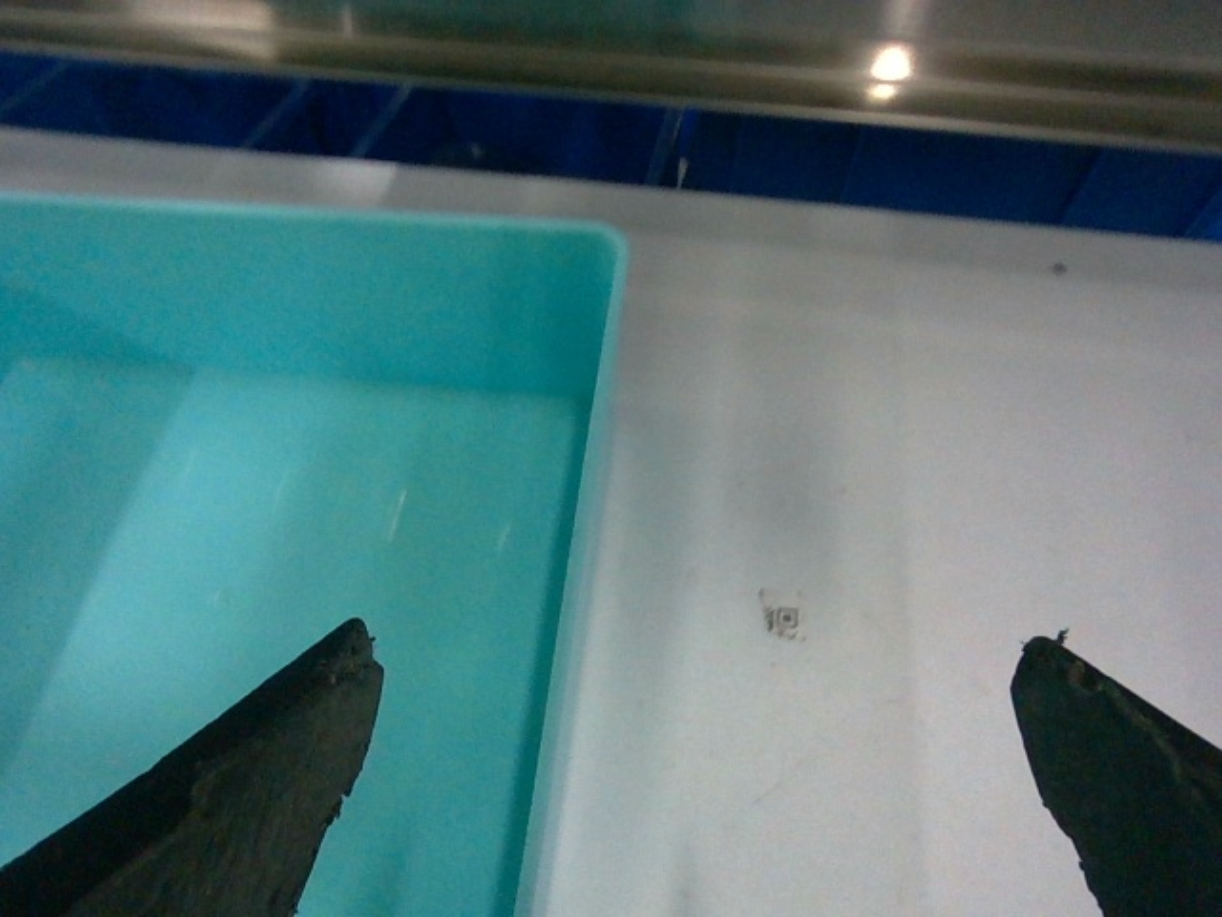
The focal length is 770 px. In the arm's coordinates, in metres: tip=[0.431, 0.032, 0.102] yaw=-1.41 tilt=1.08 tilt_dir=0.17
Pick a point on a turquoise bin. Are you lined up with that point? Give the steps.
Turquoise bin: at (287, 421)
Going straight down, the gripper lands at: (669, 830)
Offset right in the image ≈ -0.175 m
Offset up in the image ≈ 0.169 m
Image right, in the arm's axes = (cos(yaw), sin(yaw)) = (cos(-1.41), sin(-1.41)) = (0.160, -0.987)
Image up, in the arm's axes = (-sin(yaw), cos(yaw)) = (0.987, 0.160)
Move = offset right · image right + offset up · image up = -0.175 · (0.160, -0.987) + 0.169 · (0.987, 0.160) = (0.139, 0.200) m
New position = tip + move = (0.431, 0.032) + (0.139, 0.200) = (0.570, 0.232) m
Length of the move = √(0.139² + 0.200²) = 0.244 m
Lined up (within 0.02 m)? 0.244 ≥ 0.02, so no
